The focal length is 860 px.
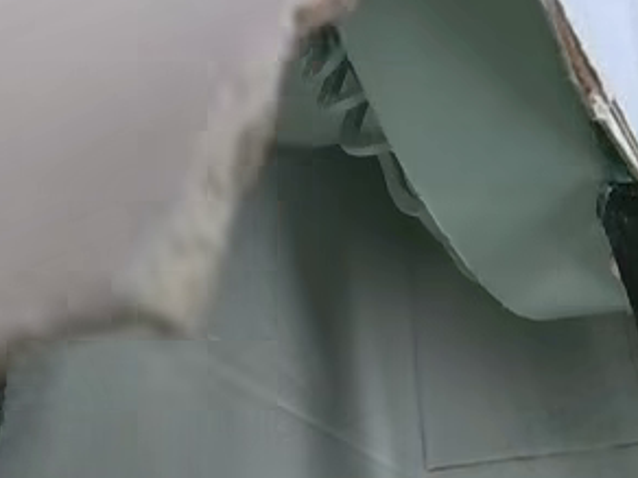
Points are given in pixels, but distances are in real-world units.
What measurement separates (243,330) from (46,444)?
0.155 ft

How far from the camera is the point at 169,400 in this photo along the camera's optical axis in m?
0.131

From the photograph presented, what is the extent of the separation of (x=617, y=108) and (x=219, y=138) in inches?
1.99

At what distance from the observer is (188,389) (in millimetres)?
136

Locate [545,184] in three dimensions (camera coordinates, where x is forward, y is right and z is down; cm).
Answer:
(10.5, 2.7, -0.7)

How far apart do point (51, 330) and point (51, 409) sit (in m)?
0.066

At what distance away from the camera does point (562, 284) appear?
4.76 inches

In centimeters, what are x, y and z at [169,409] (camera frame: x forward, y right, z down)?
(13.1, -2.2, 2.5)

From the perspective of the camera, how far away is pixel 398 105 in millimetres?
102

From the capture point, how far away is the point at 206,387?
0.139 meters

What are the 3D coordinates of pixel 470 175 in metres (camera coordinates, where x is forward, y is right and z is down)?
(0.107, 0.019, -0.008)

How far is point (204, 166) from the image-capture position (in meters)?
0.053

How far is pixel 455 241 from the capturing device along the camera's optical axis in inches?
4.65

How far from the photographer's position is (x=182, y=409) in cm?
13.3

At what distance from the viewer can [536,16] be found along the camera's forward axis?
0.084 metres
